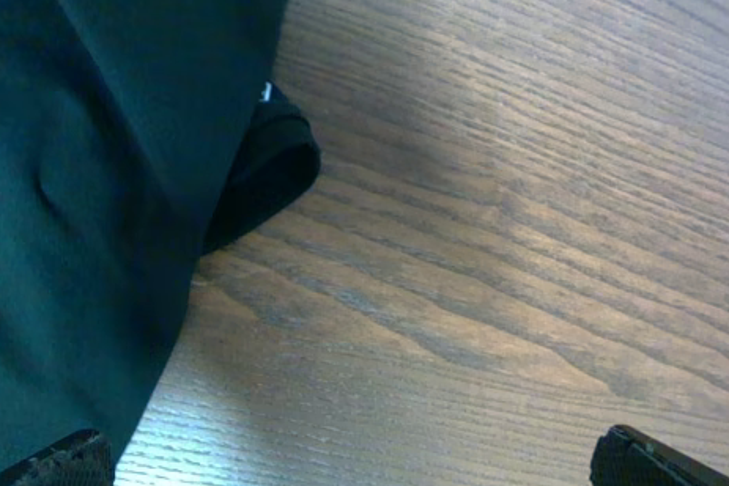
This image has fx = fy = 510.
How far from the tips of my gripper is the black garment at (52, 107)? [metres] 0.141 m
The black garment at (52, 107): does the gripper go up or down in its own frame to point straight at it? up
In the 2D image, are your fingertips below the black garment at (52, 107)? yes
